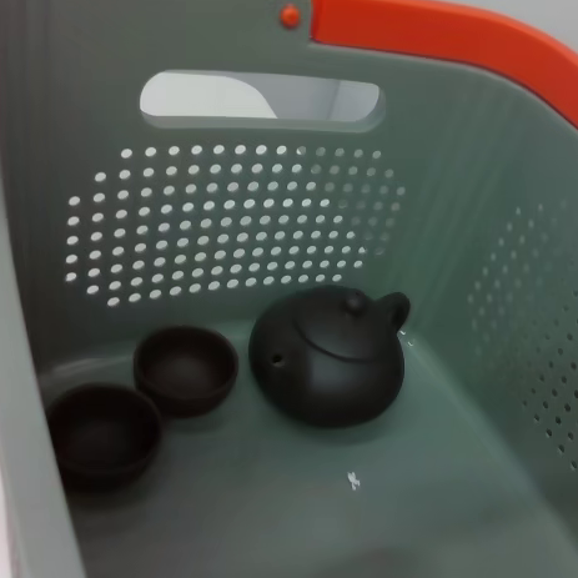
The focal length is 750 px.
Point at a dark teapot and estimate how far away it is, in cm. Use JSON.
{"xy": [330, 360], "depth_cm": 35.8}
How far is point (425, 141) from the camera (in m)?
0.373
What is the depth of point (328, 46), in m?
0.321
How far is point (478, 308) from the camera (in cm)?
41.2
